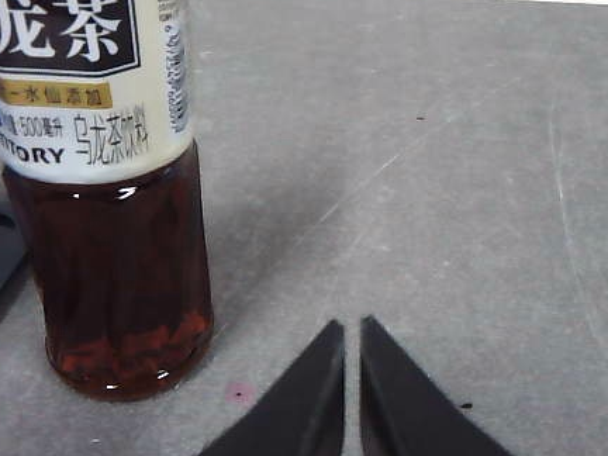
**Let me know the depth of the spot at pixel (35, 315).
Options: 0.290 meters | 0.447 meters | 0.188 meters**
0.290 meters

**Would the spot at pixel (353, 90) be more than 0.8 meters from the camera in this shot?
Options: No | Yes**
No

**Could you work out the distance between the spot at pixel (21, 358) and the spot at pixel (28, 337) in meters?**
0.011 meters

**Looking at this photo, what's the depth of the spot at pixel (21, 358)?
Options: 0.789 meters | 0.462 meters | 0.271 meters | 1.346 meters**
0.271 meters

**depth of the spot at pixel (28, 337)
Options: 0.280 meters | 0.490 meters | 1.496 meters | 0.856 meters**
0.280 meters

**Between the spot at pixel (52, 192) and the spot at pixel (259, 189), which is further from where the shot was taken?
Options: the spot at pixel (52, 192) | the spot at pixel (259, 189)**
the spot at pixel (259, 189)

